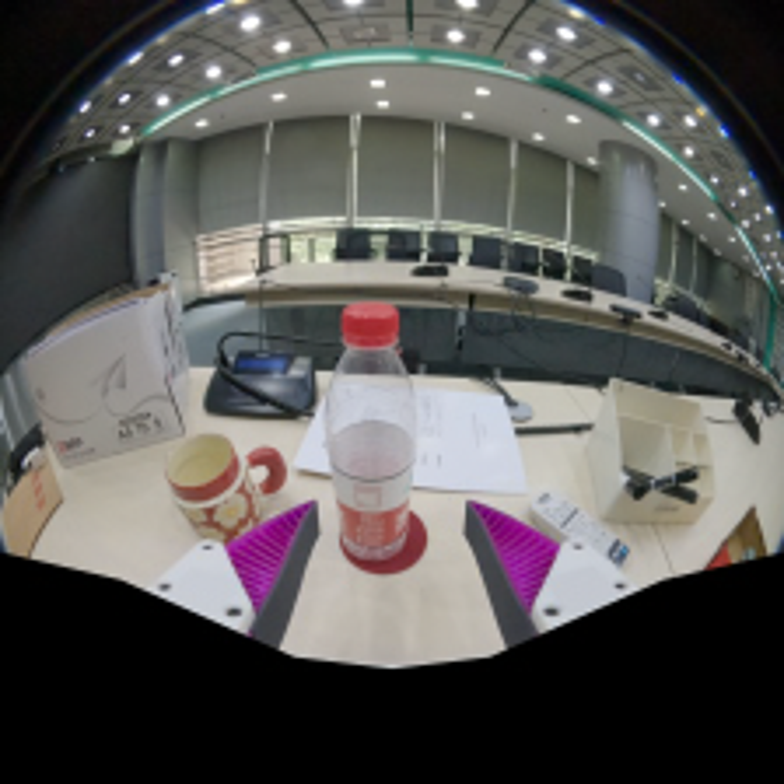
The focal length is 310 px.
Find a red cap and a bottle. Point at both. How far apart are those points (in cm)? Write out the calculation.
Red cap: pixel (365, 323), depth ≈ 15.6 cm
Bottle: pixel (372, 407), depth ≈ 16.9 cm
Gap in the image plane ≈ 4.4 cm
Depth gap = 16.9 − 15.6 = 1.3 cm
Total distance = √(gap in the image plane² + depth gap²) = √(4.4² + 1.3²) = 4.6 cm
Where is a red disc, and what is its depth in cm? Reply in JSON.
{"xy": [414, 544], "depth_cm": 27.9}
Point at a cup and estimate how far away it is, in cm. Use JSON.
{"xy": [215, 488], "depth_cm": 22.3}
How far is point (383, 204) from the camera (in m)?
4.013
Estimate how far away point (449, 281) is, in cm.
149.8
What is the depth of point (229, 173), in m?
3.319
